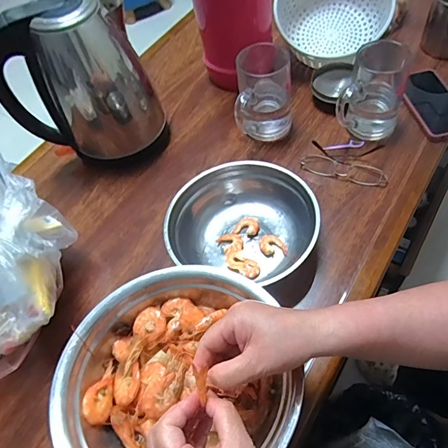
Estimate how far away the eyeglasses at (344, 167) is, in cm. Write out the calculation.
Edges: (309, 155), (382, 187)
Actual span ≈ 12.3 cm
Apparent span = √((382 − 309)² + (187 − 155)²) = 80 px
Focal length ≈ 370 px
Distance = focal length × actual span / apparent span = 370 × 12.3 / 80 = 56.9 cm
